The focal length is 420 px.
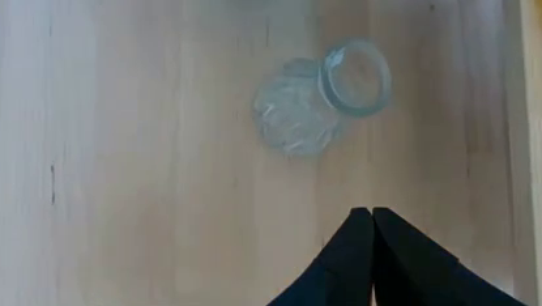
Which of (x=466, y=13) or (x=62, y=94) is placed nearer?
(x=62, y=94)

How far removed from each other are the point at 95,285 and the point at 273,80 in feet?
0.550

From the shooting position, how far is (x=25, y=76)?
256mm

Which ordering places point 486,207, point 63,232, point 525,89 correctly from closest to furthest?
point 525,89
point 63,232
point 486,207

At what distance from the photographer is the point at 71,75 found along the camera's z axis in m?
0.263

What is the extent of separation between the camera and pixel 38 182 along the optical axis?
25.3cm

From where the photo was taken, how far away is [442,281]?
6.4cm

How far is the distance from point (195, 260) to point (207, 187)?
0.046 m

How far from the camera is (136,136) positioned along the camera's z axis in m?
0.270

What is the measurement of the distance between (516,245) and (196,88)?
0.208 metres

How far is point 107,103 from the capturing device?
0.877ft

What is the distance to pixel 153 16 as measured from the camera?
280mm

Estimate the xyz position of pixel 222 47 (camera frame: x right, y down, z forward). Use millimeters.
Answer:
(-31, -71, 291)

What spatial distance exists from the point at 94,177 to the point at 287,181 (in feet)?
0.390

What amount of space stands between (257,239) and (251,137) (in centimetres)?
6.8

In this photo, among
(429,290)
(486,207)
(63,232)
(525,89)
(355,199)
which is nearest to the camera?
(429,290)

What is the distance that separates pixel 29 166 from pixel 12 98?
39mm

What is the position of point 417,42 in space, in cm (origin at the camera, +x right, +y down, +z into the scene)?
(12.3, -9.3, 34.1)

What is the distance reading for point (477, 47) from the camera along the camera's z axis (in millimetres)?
361

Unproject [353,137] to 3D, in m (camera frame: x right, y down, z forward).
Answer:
(0.063, -0.011, 0.313)

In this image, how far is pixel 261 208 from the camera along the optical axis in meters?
0.288

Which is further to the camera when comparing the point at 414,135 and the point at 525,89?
the point at 414,135

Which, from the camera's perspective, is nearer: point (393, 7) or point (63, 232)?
point (63, 232)
